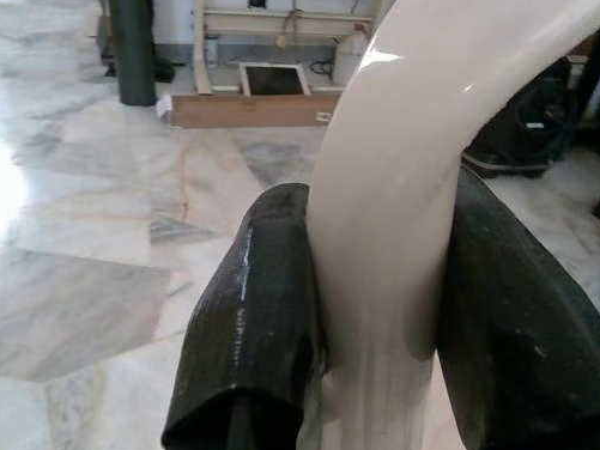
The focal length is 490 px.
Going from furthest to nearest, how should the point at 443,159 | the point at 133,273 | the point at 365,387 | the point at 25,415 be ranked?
the point at 133,273 → the point at 25,415 → the point at 365,387 → the point at 443,159

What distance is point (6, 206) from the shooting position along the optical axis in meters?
1.123

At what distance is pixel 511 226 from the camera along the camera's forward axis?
0.224ft

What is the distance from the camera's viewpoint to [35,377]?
81.8 cm

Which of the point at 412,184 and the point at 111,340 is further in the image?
the point at 111,340

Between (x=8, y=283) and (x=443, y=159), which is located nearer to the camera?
(x=443, y=159)

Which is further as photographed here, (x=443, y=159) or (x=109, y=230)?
(x=109, y=230)

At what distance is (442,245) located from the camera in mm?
65

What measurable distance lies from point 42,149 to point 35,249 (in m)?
0.426

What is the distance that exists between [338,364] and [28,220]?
1196 mm

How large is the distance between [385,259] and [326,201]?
0.011m

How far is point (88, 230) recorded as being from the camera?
3.588 ft

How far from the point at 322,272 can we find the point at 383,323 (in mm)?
12

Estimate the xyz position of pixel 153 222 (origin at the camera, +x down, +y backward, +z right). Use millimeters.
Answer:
(-9, -1141, -347)

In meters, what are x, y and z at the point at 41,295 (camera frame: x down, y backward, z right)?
(0.135, -0.938, -0.502)

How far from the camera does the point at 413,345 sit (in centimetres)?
7.5

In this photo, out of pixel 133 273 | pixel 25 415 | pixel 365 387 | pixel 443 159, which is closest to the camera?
pixel 443 159

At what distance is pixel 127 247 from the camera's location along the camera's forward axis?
1064 mm

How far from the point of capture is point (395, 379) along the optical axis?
0.080 metres

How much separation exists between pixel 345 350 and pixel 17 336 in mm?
961

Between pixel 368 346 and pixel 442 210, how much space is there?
25 millimetres

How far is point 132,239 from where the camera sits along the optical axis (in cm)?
108.6

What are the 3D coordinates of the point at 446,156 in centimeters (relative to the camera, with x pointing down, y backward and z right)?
(-0.8, -5.8, 1.8)
